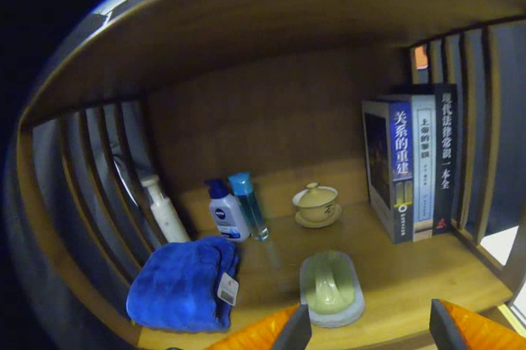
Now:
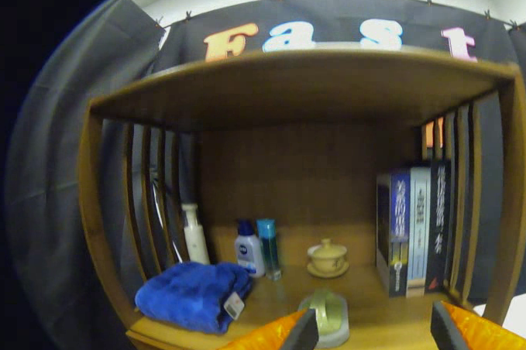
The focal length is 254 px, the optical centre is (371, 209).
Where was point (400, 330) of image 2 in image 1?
[415, 288]
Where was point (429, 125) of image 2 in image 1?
[421, 46]
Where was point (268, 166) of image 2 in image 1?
[229, 110]
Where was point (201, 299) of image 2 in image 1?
[191, 295]
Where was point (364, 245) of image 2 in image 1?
[354, 181]
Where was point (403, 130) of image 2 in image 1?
[388, 53]
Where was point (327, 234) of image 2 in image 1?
[310, 175]
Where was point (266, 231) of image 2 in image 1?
[242, 188]
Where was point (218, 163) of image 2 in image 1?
[171, 120]
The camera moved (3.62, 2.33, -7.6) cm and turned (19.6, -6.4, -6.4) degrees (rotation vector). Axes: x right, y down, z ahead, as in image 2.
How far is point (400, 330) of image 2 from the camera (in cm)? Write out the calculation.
Same point in image 1: (415, 288)
Lens distortion: too large to triangulate
Estimated depth ≈ 33.2 cm
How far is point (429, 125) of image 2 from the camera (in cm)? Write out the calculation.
Same point in image 1: (421, 46)
Lens distortion: too large to triangulate
Estimated depth ≈ 54.8 cm
